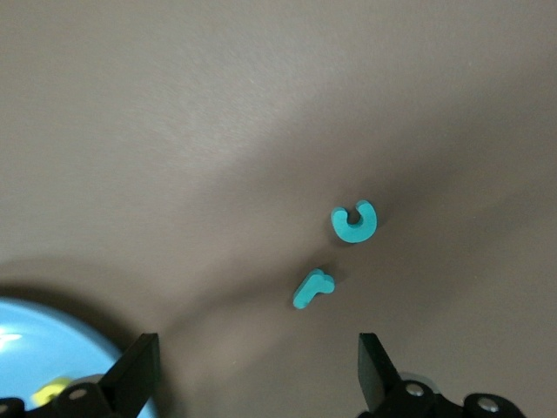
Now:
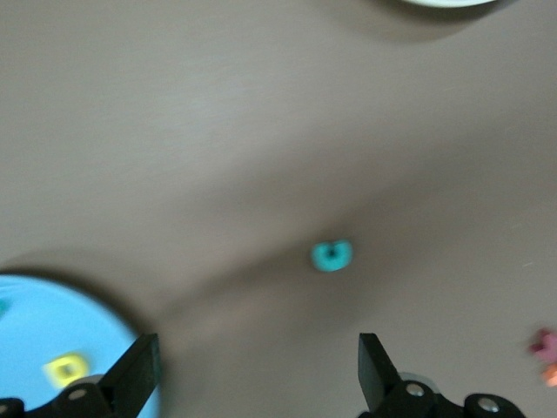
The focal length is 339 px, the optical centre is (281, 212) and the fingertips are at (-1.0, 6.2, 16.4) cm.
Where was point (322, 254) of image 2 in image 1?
[343, 220]
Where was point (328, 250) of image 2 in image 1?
[349, 214]
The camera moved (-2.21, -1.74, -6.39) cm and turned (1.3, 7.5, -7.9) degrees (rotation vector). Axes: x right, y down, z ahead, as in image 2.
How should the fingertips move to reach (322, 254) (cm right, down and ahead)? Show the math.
Match in image 1: (343, 220)
Lens distortion: small
With the camera's turn undone = (343, 220) rotated by (-1.3, -7.5, 7.9) degrees = (296, 233)
Parallax in x = 296 - 322 = -26 px
Pixels from centre = 296 - 281 = 15 px
Depth = (focal length · move right - pixels from centre · move ahead) / parallax = (339 · (-2.21) - 15 · (-6.39)) / (-26) = (-749.19 - (-95.85)) / (-26) = -653.34 / (-26) = 25.1 cm
Right of the camera = (x - centre x) · depth / focal length = (322 - 281) · 25.1 / 339 = 3.0 cm
Down from the camera = (y - centre y) · depth / focal length = (254 - 212) · 25.1 / 339 = 3.1 cm
From the fingertips = (right, down, depth) - fingertips = (3.0, 3.1, 25.1) - (-1.0, 6.2, 16.4) = (4.0, -3.1, 8.7) cm
Between the fingers? no
